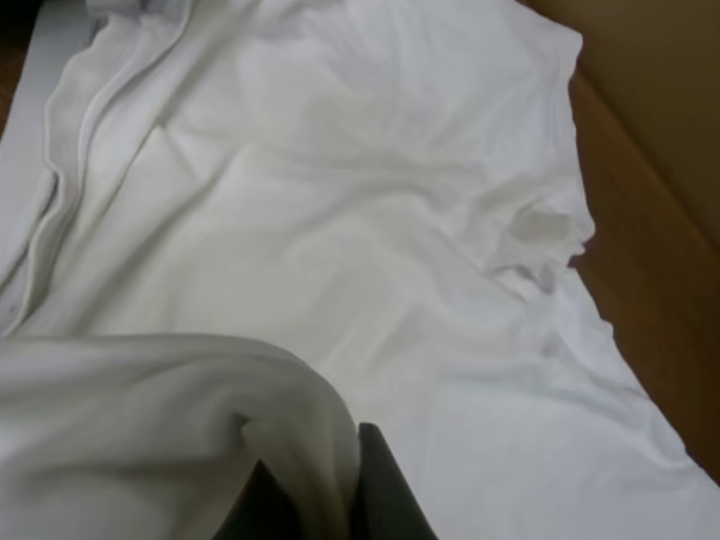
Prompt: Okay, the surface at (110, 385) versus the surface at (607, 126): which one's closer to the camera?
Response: surface at (110, 385)

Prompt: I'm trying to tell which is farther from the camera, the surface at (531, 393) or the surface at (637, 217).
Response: surface at (637, 217)

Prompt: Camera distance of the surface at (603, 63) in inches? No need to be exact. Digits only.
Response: 16

